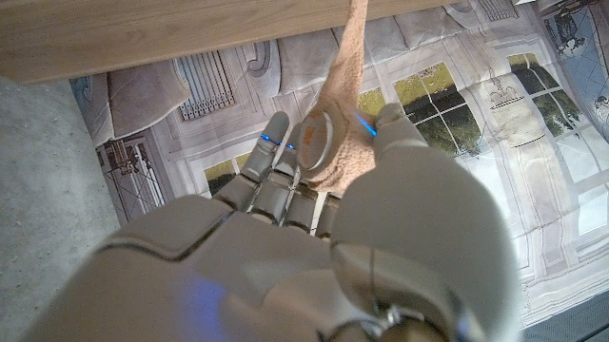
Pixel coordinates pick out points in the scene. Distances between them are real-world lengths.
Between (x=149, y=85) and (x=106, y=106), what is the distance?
0.103 m

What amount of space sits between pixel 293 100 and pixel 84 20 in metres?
0.409

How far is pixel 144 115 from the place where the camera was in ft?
1.643

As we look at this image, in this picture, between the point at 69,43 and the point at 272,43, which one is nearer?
the point at 69,43

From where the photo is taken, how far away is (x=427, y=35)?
60.1cm

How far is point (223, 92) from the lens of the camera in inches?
21.50

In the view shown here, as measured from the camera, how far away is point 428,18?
2.026 feet

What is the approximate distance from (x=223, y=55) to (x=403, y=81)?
48.9cm

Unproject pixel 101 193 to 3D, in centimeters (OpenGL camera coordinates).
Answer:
(-57.0, -3.8, -58.1)

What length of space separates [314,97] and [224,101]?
23.6 cm

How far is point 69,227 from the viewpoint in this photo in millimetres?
473

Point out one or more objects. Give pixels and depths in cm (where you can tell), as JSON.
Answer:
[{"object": "board", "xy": [171, 34], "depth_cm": 44.7}, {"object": "wrap", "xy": [332, 123]}]

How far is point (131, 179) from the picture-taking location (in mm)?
488

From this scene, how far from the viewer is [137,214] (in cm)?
48.9

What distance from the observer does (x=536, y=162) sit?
545 millimetres

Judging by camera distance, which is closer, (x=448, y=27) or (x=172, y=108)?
(x=172, y=108)

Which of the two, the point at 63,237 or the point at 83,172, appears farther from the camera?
the point at 83,172

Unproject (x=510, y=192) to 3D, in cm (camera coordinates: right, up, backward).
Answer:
(51.4, -3.3, -53.6)
